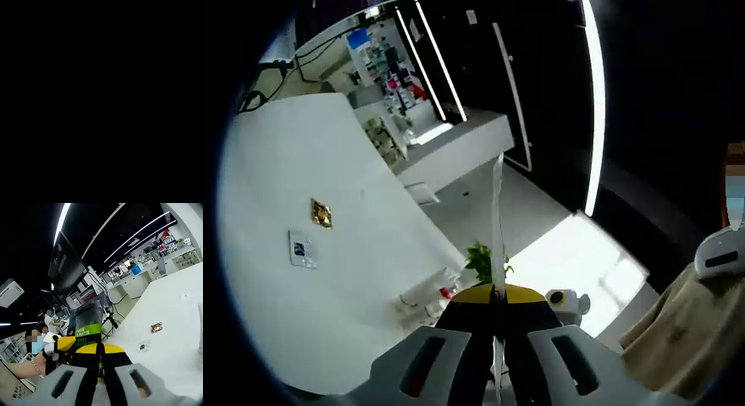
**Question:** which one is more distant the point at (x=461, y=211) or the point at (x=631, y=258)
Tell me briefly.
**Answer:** Probably the point at (x=461, y=211).

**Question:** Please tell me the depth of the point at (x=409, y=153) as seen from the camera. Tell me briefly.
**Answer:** Roughly 2.81 m from the viewpoint.

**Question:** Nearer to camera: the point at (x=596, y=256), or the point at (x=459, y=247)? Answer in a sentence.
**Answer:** It's the point at (x=596, y=256).

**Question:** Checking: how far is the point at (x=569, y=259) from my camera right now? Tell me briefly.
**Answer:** 2.40 m or so.

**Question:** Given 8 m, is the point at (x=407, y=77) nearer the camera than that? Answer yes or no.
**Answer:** yes

